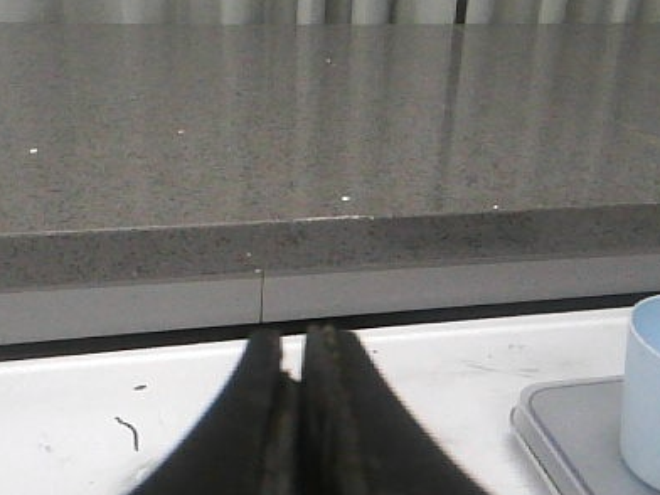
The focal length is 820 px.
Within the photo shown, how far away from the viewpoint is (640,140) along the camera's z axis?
75.6 cm

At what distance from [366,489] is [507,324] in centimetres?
58.7

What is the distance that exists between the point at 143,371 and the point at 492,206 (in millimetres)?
275

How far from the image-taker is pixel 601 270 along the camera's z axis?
0.66 meters

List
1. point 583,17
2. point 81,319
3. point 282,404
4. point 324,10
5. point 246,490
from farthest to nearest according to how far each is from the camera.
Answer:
point 583,17 > point 324,10 > point 81,319 > point 282,404 > point 246,490

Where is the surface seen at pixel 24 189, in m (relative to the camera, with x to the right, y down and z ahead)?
(-0.222, -0.042, 0.594)

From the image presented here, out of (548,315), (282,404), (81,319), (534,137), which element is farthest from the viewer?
(534,137)

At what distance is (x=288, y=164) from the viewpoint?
663 millimetres

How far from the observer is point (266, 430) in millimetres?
89

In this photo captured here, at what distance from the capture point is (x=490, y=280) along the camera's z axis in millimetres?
641

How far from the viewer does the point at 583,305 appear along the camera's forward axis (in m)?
0.67

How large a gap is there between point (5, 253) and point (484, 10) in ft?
2.86

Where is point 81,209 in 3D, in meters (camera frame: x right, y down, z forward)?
(-0.172, -0.026, 0.567)

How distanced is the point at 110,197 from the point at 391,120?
0.30 m

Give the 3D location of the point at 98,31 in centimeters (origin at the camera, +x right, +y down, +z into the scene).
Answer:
(-30.0, -28.0, 105.2)

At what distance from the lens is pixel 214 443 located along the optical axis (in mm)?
86

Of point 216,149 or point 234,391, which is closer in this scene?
point 234,391

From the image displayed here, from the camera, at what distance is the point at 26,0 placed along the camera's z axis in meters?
1.07

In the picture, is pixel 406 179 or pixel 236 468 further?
pixel 406 179

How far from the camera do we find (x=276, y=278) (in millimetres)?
593

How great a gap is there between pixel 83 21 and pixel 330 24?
1.123 ft

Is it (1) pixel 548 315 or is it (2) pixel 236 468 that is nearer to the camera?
(2) pixel 236 468

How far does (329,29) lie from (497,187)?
0.56 m
